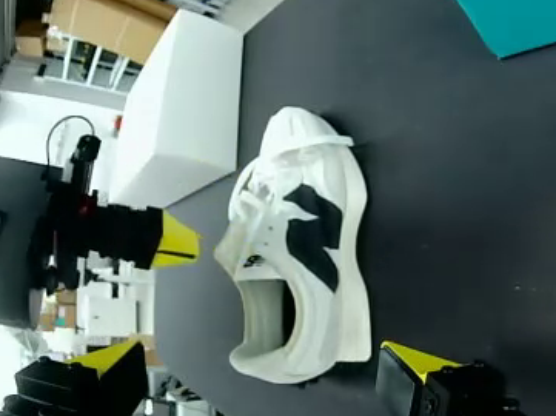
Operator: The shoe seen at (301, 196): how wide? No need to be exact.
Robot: Approx. 13 cm.
